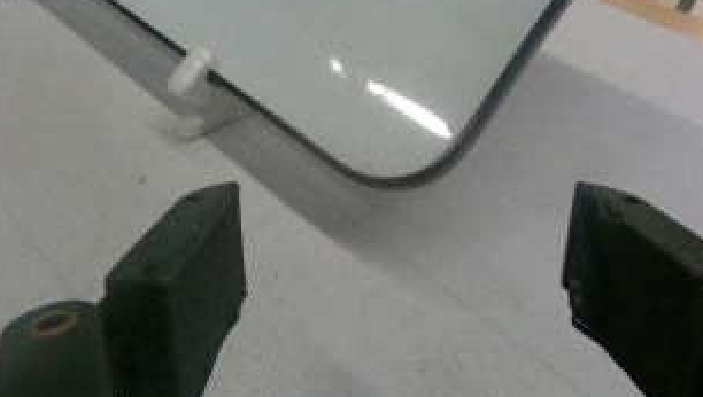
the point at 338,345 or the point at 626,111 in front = point at 338,345
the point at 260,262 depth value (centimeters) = 18.4
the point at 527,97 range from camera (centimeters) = 27.1
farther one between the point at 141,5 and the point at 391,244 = point at 141,5
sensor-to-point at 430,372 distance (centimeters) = 16.1
